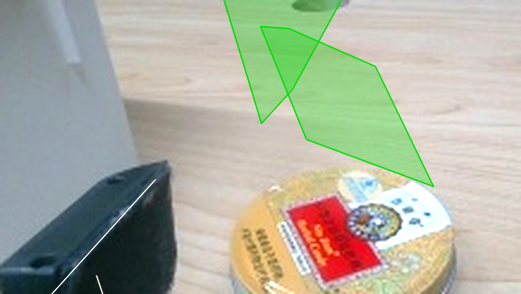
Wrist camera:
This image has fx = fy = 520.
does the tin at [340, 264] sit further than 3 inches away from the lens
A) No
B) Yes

B

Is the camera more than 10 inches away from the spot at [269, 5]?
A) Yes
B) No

A

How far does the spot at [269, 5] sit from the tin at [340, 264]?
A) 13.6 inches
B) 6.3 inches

A

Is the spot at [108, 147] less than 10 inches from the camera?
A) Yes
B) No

A

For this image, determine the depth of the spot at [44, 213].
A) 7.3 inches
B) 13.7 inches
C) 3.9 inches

A

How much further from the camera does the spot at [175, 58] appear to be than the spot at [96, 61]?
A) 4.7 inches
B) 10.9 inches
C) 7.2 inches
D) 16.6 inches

C

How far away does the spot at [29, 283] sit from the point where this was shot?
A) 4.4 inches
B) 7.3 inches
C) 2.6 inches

C

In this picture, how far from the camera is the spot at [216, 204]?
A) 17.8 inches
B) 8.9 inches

B

